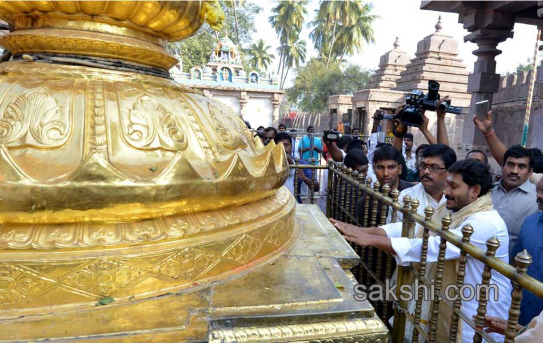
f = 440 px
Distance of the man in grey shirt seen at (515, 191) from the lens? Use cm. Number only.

274.8

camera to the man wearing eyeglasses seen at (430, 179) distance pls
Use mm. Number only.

2574

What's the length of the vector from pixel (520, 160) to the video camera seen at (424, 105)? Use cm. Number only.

85.8

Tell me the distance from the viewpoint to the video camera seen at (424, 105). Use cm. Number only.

336.2

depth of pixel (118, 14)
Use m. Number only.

1.704

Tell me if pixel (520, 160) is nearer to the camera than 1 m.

No.

